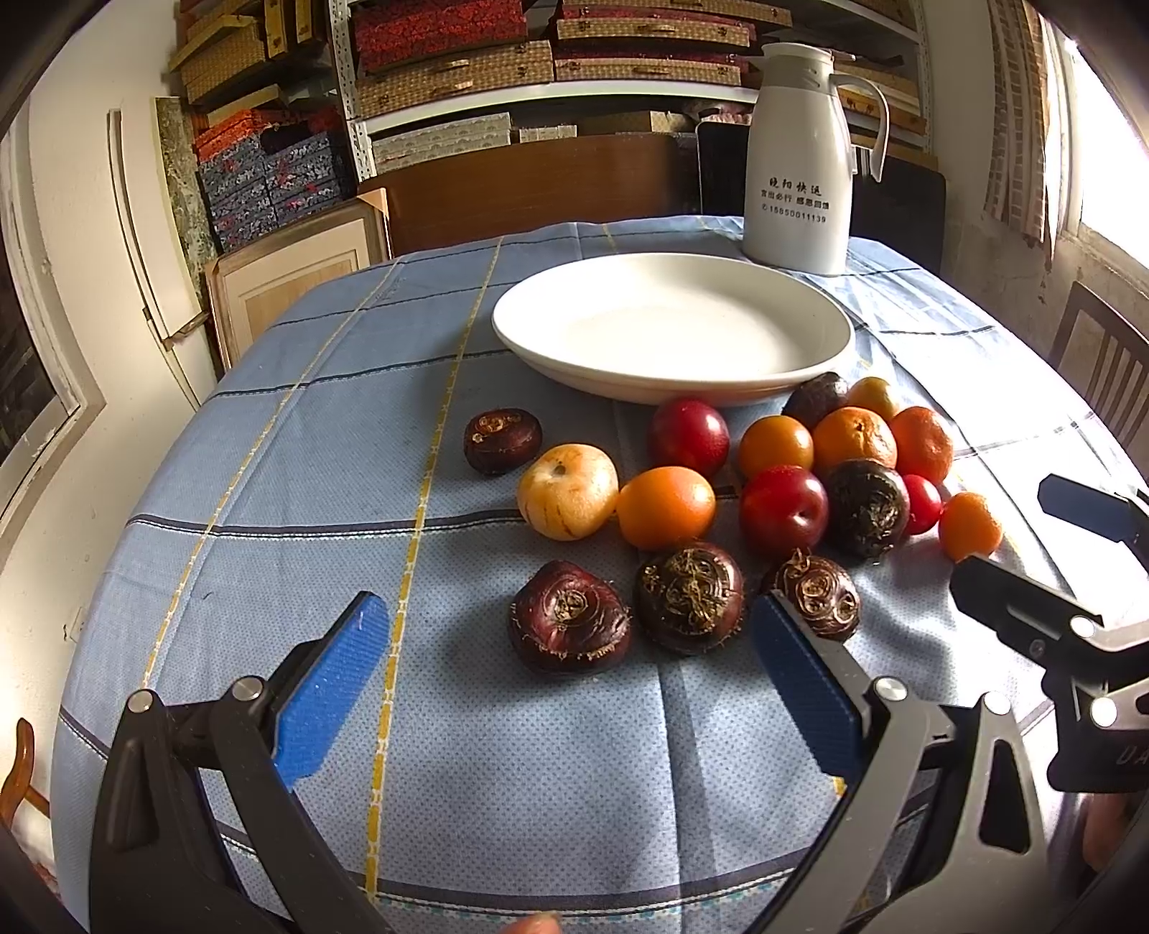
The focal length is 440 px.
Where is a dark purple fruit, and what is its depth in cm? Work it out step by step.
Pixel: (568, 623)
Endpoints: (508, 617), (629, 617)
Size in pixels = 629 - 508 = 121 px
Real size ≈ 4.1 cm
Depth = focal length * real size / size in pixels = 440 * 4.1 / 121 = 14.9 cm
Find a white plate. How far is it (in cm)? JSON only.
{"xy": [652, 329], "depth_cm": 32.1}
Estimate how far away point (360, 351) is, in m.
0.364
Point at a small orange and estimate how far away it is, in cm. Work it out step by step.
Pixel: (664, 507)
Endpoints: (619, 522), (713, 490)
Size in pixels = sqrt((713 - 619)^2 + (522 - 490)^2) = 99 px
Real size ≈ 4.0 cm
Depth = focal length * real size / size in pixels = 440 * 4.0 / 99 = 17.8 cm
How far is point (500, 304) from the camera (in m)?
0.302
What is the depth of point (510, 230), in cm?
109.0
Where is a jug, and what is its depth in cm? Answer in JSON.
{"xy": [799, 154], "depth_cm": 34.4}
